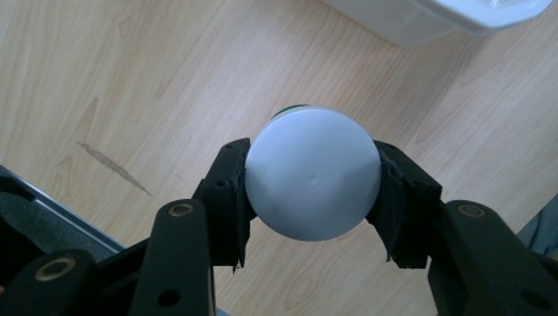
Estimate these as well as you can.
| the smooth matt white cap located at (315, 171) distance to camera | 0.090 metres |
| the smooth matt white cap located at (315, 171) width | 0.042 metres |
